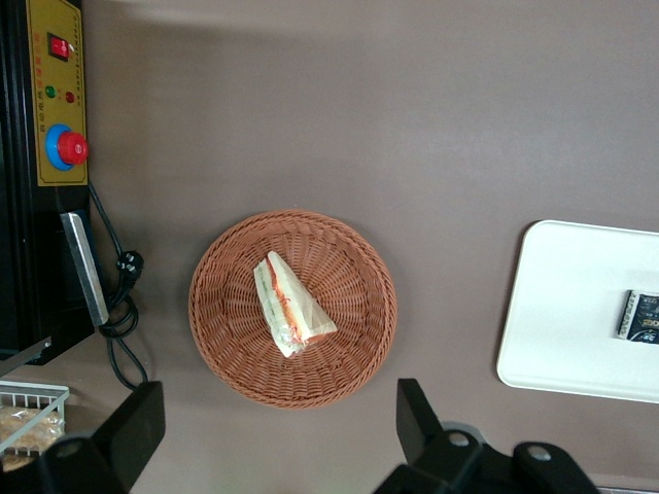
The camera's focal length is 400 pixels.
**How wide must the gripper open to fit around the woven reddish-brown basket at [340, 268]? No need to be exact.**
Just about 0.29 m.

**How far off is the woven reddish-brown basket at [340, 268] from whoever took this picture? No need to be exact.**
0.58 m from the camera.

